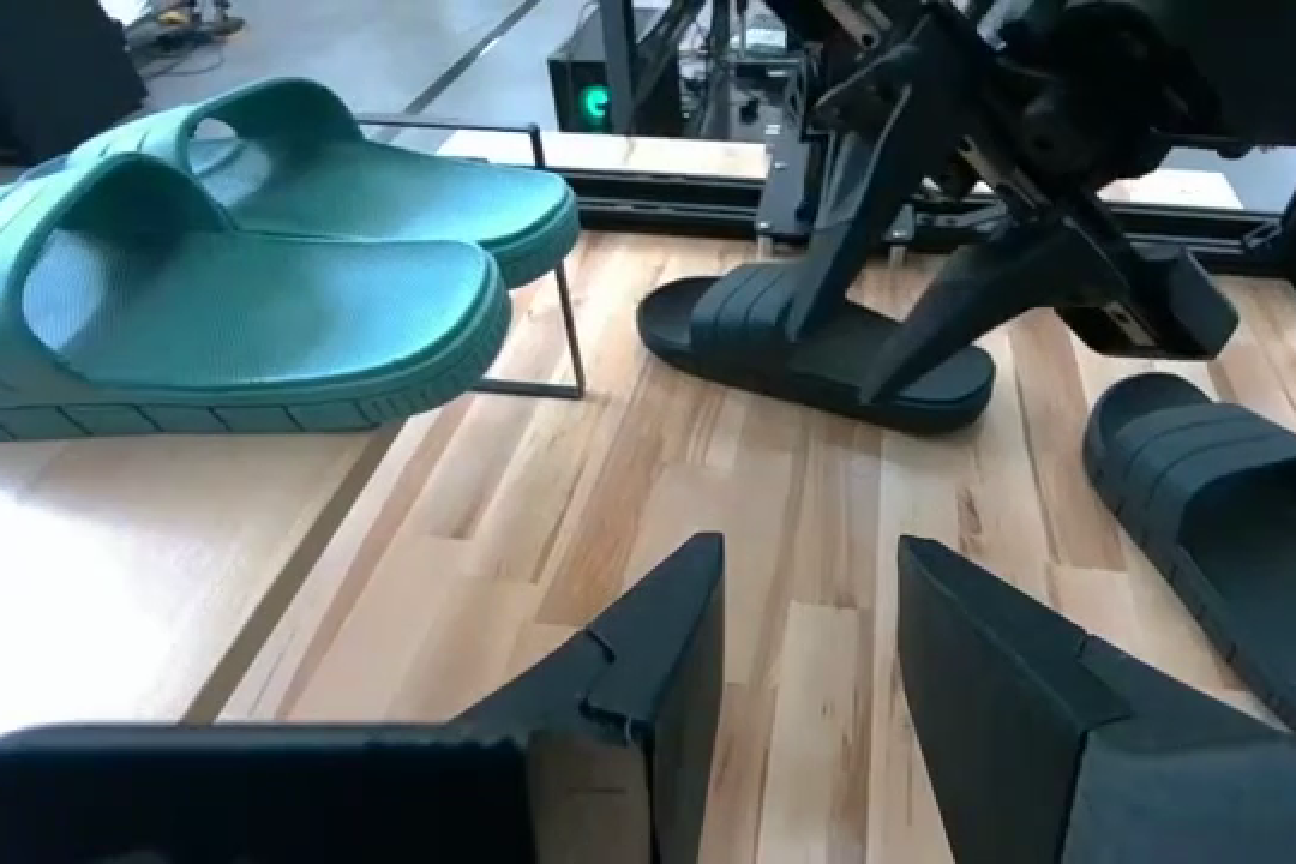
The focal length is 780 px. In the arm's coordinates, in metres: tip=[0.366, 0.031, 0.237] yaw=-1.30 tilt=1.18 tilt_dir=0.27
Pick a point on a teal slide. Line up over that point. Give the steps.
Teal slide: pixel (301, 178)
Going straight down, the gripper lands: below the image
Gap right in the image ≈ -0.227 m
Gap up in the image ≈ 0.289 m
Image right, in the arm's axes = (cos(yaw), sin(yaw)) = (cos(-1.30), sin(-1.30)) = (0.267, -0.964)
Image up, in the arm's axes = (-sin(yaw), cos(yaw)) = (0.964, 0.267)
Move = gap right * image right + gap up * image up = -0.227 * (0.267, -0.964) + 0.289 * (0.964, 0.267) = (0.218, 0.296) m
Goal = tip + move = (0.366, 0.031) + (0.218, 0.296) = (0.584, 0.327) m
Distance to move = sqrt(0.218^2 + 0.296^2) = 0.368 m
Already lined up (within 0.02 m)? 0.368 >= 0.02, so no
